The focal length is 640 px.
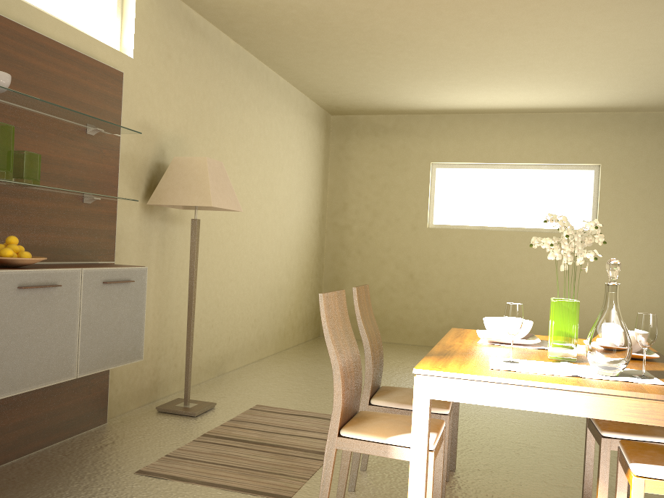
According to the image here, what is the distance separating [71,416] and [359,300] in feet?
6.26

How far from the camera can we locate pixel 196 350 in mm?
5317

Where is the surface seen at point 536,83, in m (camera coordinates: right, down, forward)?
(2.08, -1.69, 6.62)

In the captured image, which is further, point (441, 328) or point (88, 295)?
point (441, 328)

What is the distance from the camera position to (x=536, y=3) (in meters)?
4.56

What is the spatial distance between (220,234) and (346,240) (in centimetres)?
320

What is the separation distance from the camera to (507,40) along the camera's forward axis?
5.36 meters

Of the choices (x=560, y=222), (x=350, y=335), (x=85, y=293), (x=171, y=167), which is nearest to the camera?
(x=560, y=222)

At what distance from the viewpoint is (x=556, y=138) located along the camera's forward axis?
791 centimetres

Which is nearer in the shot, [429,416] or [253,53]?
[429,416]

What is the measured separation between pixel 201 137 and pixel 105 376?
6.91 feet

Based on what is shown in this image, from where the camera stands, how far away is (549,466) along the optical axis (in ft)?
12.3

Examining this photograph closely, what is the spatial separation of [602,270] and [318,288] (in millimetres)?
3504

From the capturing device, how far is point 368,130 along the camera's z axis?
856cm

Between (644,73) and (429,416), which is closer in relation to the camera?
(429,416)

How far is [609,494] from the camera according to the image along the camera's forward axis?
335 cm

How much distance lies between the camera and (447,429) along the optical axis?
3052 mm

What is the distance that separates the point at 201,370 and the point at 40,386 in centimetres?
245

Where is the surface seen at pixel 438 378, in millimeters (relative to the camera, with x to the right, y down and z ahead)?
(376, 460, 2281)

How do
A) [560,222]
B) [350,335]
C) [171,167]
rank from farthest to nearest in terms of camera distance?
[171,167] → [350,335] → [560,222]

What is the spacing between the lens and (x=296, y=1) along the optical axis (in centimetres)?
472

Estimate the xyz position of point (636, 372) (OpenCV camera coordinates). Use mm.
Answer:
(1151, 470, 2451)

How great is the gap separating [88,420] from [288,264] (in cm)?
368
